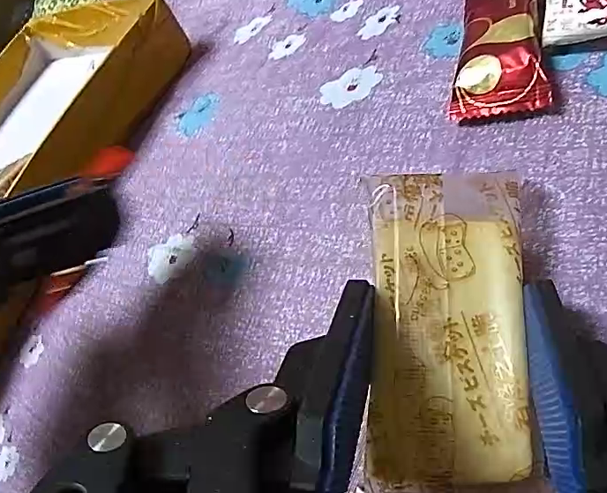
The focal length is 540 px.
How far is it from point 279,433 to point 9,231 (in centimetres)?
10.3

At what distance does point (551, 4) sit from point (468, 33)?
0.105 feet

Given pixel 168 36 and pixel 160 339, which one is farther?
pixel 168 36

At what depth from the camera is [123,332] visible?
0.674 feet

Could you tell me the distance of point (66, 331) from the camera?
0.744 ft

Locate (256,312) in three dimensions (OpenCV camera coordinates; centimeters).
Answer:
(-1.6, 2.1, 17.5)

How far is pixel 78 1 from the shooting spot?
1.71 m

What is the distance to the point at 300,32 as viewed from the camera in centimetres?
25.5

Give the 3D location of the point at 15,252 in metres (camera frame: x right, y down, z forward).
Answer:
(-0.083, 0.005, 0.140)

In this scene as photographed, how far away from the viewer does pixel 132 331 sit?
8.00 inches

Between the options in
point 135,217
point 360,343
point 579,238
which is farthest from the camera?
point 135,217

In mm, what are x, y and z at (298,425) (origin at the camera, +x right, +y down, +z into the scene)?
(-2, 28, 82)

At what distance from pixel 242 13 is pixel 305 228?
0.590 feet

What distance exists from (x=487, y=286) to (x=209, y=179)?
143 millimetres

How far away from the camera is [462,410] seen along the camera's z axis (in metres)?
0.11

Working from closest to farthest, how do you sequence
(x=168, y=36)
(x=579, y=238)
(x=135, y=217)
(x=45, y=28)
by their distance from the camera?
(x=579, y=238) → (x=135, y=217) → (x=168, y=36) → (x=45, y=28)

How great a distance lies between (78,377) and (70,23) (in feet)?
0.94

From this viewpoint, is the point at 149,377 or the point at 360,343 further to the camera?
the point at 149,377

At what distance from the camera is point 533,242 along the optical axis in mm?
135

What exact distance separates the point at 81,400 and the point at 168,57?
189 millimetres

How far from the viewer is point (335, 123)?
0.665 ft

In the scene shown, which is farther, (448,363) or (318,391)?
(448,363)

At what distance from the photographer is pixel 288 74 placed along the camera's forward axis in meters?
0.24
